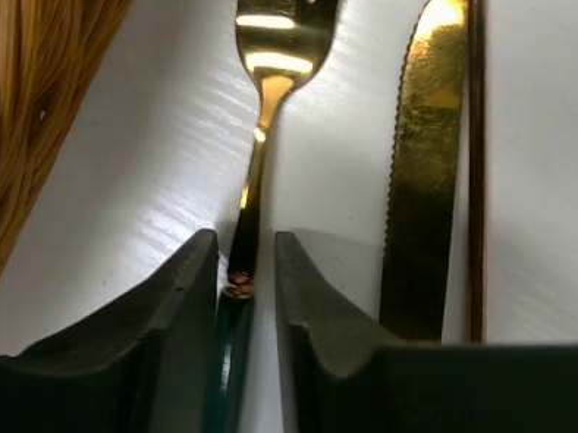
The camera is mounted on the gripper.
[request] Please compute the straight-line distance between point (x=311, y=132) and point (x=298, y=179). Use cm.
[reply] Straight line: 1.3 centimeters.
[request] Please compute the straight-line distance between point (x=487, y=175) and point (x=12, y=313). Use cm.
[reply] Straight line: 14.2 centimeters.
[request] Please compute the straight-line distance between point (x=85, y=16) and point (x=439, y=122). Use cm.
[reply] Straight line: 8.4 centimeters.
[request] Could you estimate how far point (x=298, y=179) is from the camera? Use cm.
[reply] 14.7 centimeters or so.
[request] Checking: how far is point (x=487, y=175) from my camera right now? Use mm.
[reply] About 138 millimeters from the camera.
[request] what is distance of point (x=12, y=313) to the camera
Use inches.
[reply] It's roughly 6.9 inches from the lens.
